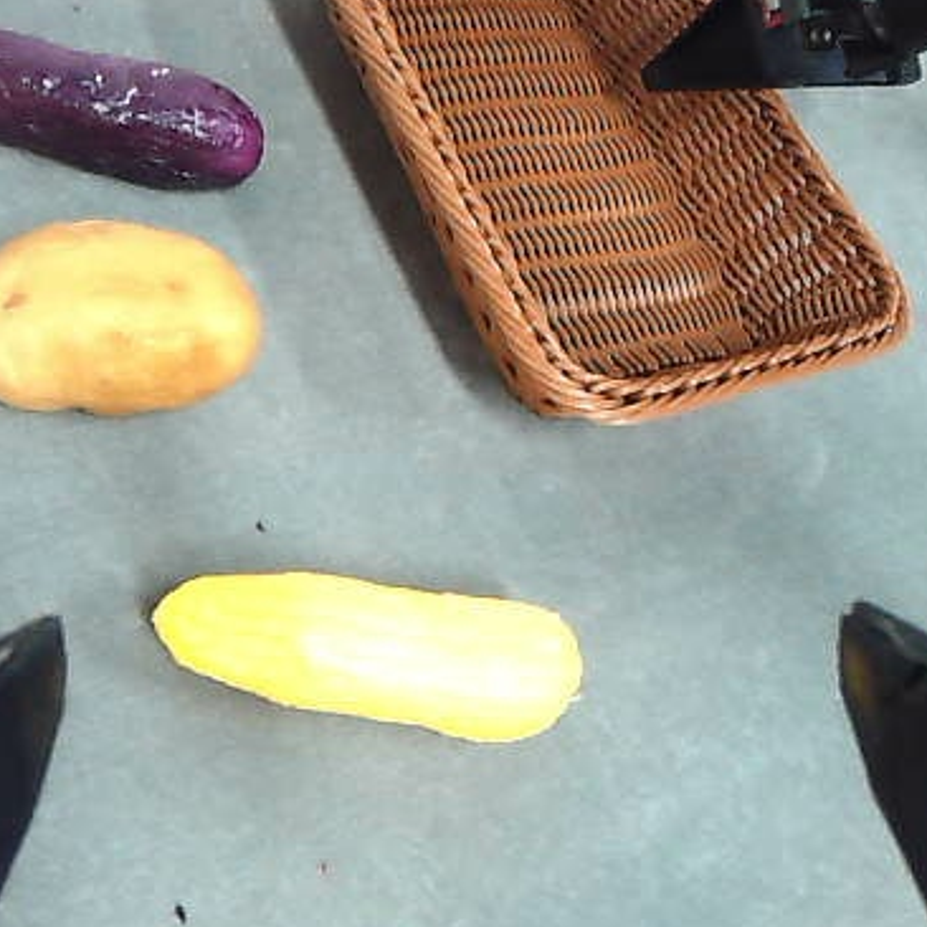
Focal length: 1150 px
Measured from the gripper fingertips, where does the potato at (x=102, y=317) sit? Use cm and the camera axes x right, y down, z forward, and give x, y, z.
(-10.8, -5.6, 21.8)
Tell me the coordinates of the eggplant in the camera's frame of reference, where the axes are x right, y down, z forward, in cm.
(-11.9, -10.7, 41.8)
